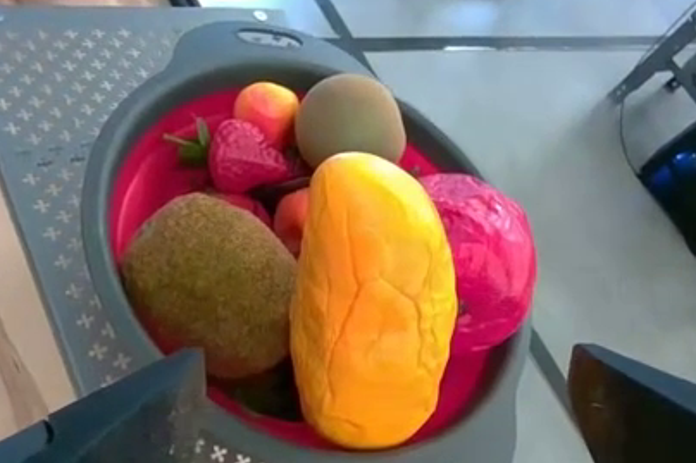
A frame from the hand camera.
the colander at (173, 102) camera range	24.2 cm
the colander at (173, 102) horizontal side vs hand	Left
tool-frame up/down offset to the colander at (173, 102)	Up: 4.3 cm
